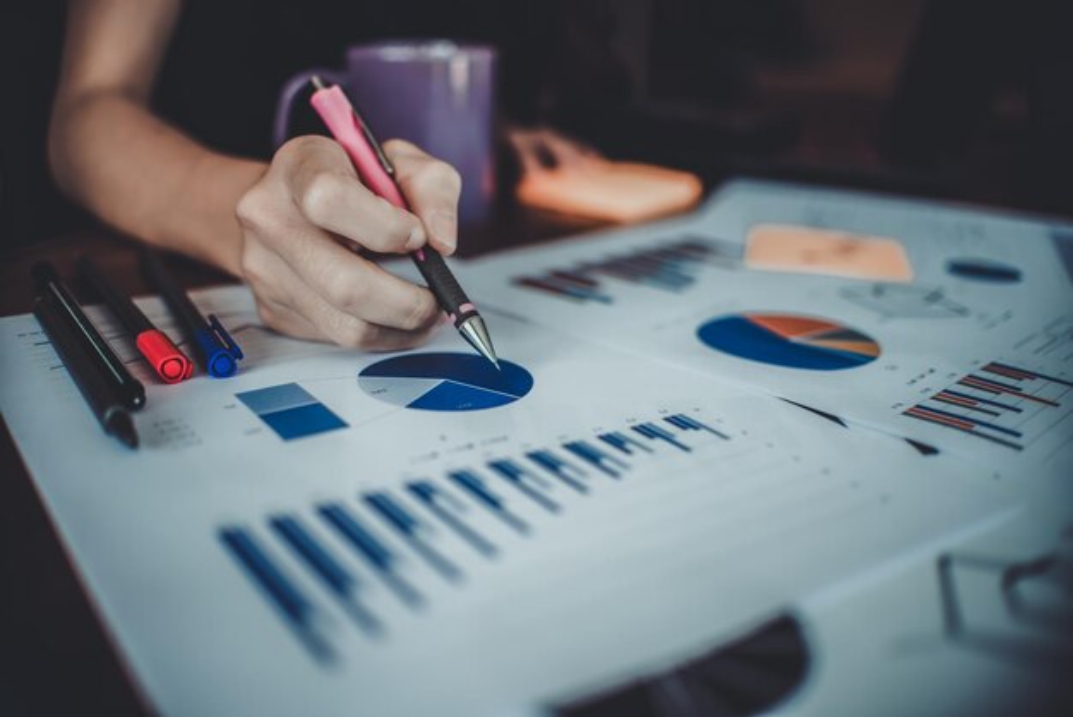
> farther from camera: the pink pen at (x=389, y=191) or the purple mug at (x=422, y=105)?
the purple mug
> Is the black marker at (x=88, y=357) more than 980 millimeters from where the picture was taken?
no
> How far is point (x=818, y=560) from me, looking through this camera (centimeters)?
35.0 centimeters
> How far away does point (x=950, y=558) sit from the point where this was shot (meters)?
0.355 meters
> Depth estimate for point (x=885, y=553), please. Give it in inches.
14.0 inches
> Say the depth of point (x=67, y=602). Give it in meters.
0.331 meters
